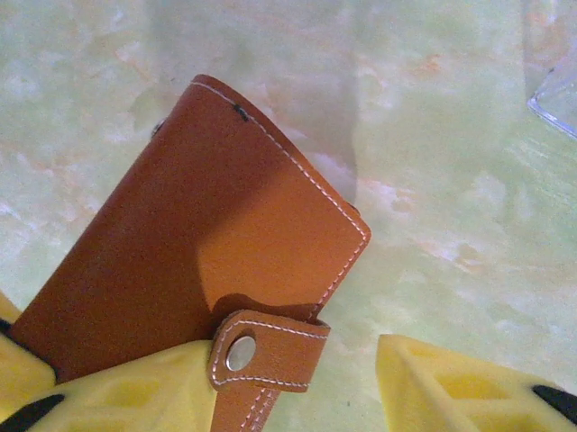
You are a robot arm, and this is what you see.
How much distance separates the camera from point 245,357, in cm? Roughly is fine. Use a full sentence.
The camera sees point 245,357 at a depth of 8 cm.
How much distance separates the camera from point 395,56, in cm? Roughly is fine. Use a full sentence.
The camera sees point 395,56 at a depth of 15 cm.
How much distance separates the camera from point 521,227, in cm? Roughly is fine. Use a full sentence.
The camera sees point 521,227 at a depth of 13 cm.
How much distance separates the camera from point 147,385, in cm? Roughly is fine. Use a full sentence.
The camera sees point 147,385 at a depth of 7 cm.
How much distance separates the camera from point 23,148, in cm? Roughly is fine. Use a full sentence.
The camera sees point 23,148 at a depth of 15 cm.
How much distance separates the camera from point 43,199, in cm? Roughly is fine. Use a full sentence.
The camera sees point 43,199 at a depth of 15 cm.
